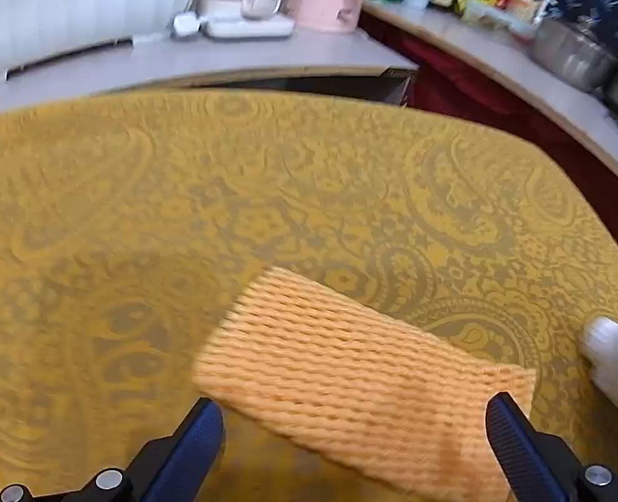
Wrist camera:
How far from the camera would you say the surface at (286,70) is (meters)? about 0.470m
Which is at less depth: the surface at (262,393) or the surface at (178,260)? the surface at (262,393)
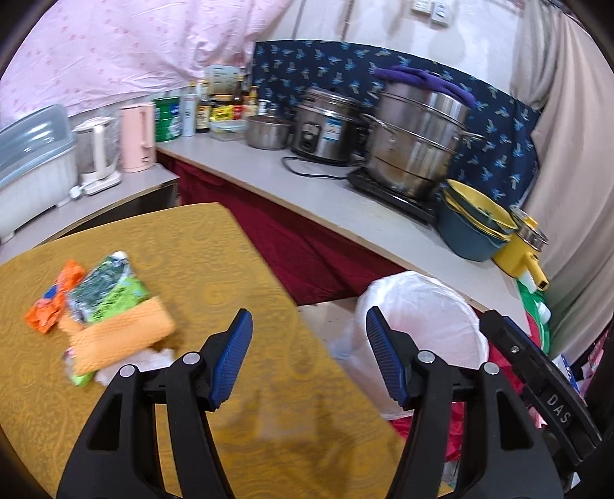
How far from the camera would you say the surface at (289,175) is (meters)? about 0.652m
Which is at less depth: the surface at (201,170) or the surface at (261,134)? the surface at (201,170)
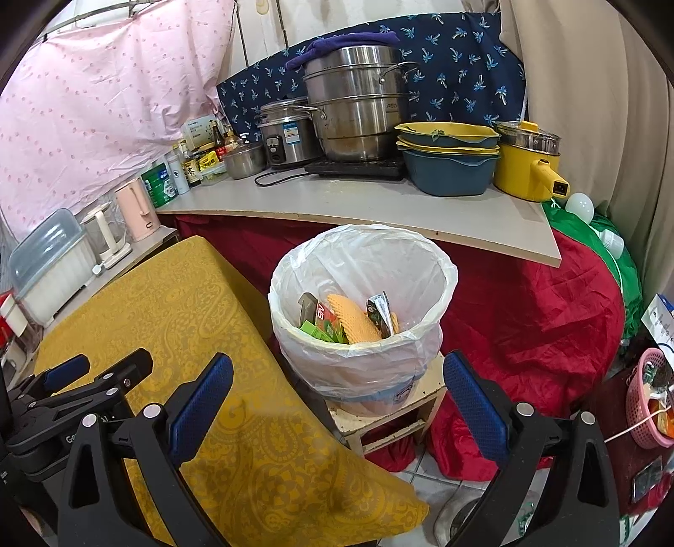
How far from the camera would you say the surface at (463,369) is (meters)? about 0.090m
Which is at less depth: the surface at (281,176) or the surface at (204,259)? the surface at (204,259)
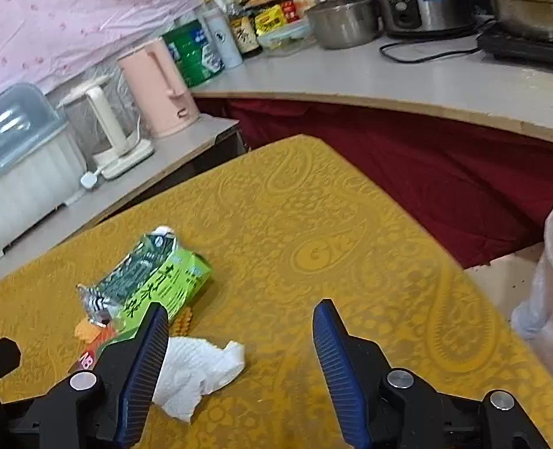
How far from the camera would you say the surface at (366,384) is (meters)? about 0.079m
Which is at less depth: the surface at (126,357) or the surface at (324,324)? the surface at (126,357)
